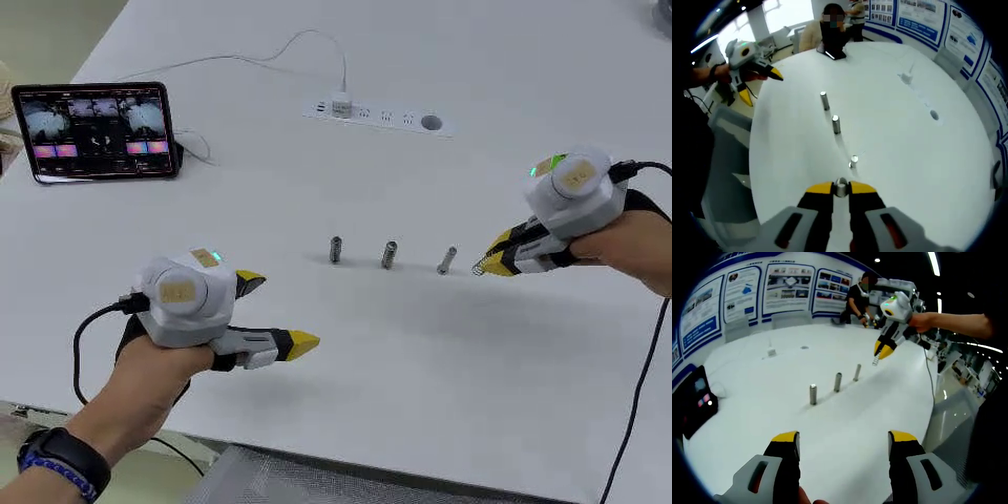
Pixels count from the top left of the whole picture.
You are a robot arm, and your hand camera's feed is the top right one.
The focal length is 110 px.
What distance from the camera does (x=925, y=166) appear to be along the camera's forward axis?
0.653 feet

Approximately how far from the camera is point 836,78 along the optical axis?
35.9 cm

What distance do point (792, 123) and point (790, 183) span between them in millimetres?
154

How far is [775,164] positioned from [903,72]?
0.496m

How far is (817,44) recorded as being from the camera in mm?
709

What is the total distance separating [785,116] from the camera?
0.288 meters

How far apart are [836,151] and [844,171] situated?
0.045 m

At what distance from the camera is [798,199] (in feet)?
0.603

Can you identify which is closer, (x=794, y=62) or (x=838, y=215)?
(x=838, y=215)

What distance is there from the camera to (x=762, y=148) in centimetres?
24.1

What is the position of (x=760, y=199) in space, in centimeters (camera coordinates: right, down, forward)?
(-20.1, 17.2, 17.4)

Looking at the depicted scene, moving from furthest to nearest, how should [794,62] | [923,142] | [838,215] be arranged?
1. [794,62]
2. [923,142]
3. [838,215]

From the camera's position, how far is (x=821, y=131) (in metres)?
0.259

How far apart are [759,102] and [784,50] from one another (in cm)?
395.8

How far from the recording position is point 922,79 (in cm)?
36.6

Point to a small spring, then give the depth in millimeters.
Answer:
(840, 186), 108 millimeters

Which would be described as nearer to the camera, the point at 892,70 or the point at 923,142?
the point at 923,142

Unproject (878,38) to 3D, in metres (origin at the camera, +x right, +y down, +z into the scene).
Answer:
(1.020, -2.546, 2.143)
